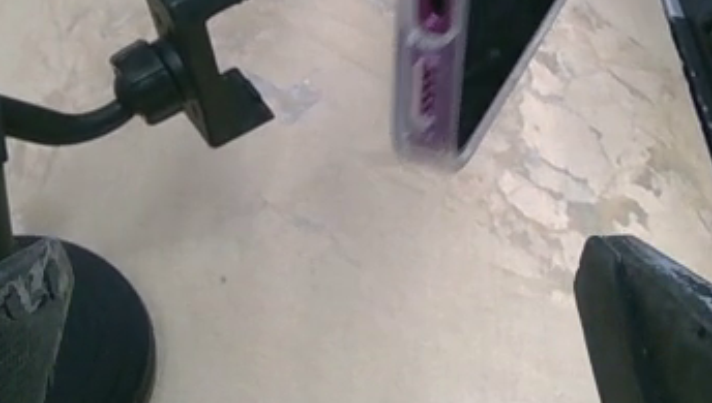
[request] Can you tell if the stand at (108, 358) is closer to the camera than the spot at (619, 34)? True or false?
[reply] True.
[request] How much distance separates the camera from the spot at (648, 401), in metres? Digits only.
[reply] 0.126
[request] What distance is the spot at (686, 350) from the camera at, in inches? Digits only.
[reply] 4.5
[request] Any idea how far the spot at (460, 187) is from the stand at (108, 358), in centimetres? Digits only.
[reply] 19.9
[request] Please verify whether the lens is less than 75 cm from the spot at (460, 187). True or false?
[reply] True.
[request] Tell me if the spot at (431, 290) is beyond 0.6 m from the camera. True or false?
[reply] False.
